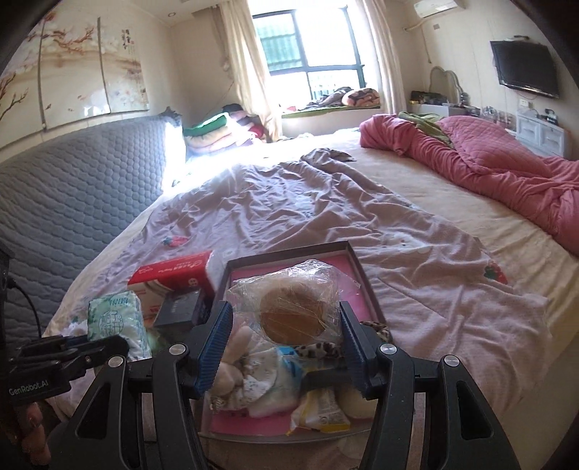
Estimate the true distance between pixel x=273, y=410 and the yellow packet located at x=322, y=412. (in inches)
2.1 in
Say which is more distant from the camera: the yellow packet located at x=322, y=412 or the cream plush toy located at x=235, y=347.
The cream plush toy
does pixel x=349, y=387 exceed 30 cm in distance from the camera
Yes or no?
No
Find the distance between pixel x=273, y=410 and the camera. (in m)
0.188 m
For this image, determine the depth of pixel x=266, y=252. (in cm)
40.6 cm
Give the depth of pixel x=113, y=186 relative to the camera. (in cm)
82.6 cm
